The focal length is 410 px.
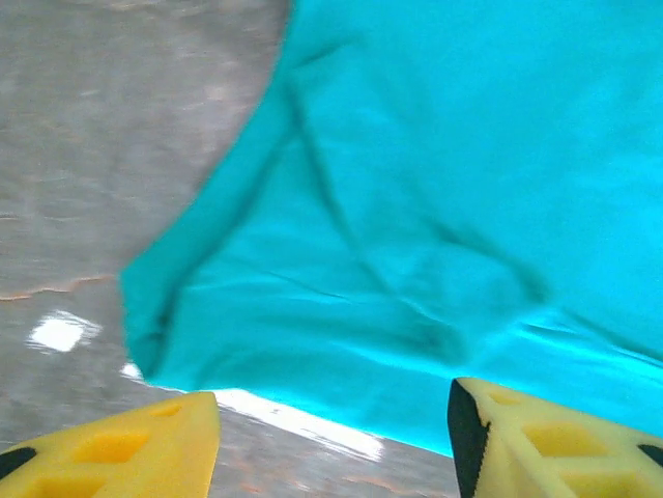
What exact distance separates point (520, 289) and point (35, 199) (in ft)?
0.778

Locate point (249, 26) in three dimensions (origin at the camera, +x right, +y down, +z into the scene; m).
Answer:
(-0.034, -0.098, 0.178)

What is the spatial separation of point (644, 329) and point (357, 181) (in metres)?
0.209

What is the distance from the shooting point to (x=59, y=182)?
170mm

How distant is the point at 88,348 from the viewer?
182 millimetres

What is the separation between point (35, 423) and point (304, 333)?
127 mm

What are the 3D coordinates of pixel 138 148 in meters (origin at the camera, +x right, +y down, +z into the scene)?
(-0.081, -0.044, 0.175)

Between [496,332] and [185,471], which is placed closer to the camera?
[185,471]

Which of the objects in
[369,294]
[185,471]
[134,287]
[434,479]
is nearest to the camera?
[185,471]

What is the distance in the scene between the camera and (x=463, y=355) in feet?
0.726

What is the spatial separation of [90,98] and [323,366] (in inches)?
6.28

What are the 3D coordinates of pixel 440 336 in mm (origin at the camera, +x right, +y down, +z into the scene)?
(61, 46, 216)

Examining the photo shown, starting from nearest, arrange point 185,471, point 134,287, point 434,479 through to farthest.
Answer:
1. point 185,471
2. point 134,287
3. point 434,479

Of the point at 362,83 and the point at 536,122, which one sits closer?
the point at 362,83

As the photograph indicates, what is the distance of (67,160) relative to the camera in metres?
0.169

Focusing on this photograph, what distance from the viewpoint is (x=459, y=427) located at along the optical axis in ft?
0.257

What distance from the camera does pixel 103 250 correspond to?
0.178 metres

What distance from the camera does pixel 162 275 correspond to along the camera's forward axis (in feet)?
0.589

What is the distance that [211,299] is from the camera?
18.6 cm

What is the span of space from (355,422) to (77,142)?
18.7 centimetres

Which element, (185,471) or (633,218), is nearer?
(185,471)

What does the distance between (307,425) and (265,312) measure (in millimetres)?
68

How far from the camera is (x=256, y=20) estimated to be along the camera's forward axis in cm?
17.8
